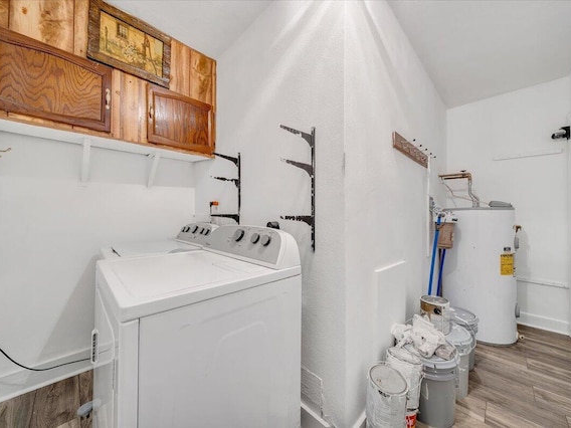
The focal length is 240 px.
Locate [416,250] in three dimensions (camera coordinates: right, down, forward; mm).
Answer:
(1121, 311, 1961)

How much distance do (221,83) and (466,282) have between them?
2.85m

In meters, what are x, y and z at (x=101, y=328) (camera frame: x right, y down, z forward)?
(-0.69, 0.43, 0.92)

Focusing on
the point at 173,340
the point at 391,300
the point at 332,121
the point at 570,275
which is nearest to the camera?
the point at 173,340

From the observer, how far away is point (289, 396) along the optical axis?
3.39 feet

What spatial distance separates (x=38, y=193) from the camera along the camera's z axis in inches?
62.7

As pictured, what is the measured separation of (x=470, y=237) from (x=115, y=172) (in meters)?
3.13

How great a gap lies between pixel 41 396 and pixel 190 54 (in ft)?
8.36

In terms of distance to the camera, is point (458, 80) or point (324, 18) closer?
point (324, 18)

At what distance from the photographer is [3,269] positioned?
4.86 feet

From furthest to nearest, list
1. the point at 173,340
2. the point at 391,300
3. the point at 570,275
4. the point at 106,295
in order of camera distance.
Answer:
1. the point at 570,275
2. the point at 391,300
3. the point at 106,295
4. the point at 173,340

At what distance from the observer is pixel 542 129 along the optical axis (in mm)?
2395

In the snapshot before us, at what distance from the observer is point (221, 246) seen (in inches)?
52.8

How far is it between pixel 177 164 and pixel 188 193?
0.28m

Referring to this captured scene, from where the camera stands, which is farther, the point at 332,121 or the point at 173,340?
the point at 332,121

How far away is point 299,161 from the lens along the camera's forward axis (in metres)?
1.34

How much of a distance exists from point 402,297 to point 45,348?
2407 millimetres

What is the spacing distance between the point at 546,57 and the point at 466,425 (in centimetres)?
297

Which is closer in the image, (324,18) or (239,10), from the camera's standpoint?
(324,18)

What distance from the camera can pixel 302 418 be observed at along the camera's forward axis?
122cm

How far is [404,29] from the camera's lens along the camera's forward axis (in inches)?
68.7

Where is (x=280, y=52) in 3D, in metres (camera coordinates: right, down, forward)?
(-0.02, -1.00, 1.46)

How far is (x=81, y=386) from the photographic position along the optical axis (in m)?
1.57
